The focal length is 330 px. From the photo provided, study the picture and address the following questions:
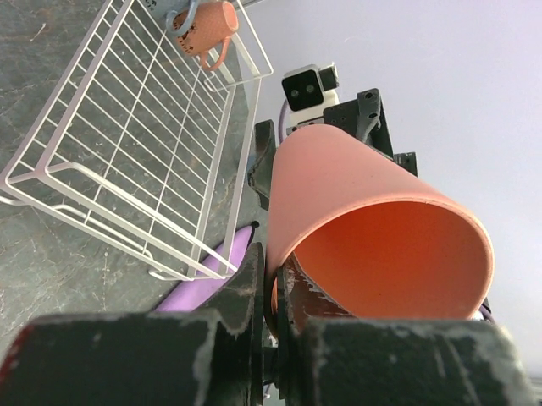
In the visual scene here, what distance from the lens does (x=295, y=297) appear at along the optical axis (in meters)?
0.084

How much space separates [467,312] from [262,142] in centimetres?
25.7

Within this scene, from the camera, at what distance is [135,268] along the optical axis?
17.66 inches

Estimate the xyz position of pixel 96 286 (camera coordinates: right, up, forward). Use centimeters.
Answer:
(-21.5, -10.0, 39.1)

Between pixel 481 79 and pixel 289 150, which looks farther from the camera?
pixel 481 79

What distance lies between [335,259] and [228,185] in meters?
0.532

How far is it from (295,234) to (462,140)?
73.2 cm

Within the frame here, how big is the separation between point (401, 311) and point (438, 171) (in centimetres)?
68.1

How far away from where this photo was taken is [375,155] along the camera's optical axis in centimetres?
14.6

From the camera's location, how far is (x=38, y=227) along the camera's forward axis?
0.340 metres

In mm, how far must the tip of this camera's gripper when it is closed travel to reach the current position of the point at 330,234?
58

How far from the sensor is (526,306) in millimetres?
737

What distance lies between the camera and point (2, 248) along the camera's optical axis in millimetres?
308

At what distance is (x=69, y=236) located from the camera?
14.55 inches

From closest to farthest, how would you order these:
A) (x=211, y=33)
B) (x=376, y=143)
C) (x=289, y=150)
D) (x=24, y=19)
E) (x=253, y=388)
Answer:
(x=253, y=388) < (x=289, y=150) < (x=376, y=143) < (x=24, y=19) < (x=211, y=33)

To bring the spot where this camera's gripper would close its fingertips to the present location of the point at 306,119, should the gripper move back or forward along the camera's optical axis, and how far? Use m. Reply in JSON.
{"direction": "forward", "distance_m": 0.231}

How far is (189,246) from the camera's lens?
554 mm

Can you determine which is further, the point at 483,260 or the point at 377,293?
the point at 377,293

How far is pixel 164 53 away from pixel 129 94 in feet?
0.397

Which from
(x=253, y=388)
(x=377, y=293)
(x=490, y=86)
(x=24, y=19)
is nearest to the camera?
(x=253, y=388)

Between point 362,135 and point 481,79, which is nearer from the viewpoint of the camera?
point 362,135

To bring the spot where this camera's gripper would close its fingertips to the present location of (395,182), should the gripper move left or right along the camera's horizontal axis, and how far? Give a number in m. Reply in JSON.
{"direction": "right", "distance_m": 0.042}

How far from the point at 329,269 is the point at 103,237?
27.4 centimetres

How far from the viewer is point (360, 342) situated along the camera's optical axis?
0.107 ft

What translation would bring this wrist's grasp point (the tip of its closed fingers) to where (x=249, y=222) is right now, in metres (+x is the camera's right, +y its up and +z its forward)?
(-0.059, -0.025, 0.607)

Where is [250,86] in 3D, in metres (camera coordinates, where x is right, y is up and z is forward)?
(-0.066, 0.295, 0.840)

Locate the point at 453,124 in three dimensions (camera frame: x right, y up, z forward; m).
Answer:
(0.381, 0.168, 0.705)
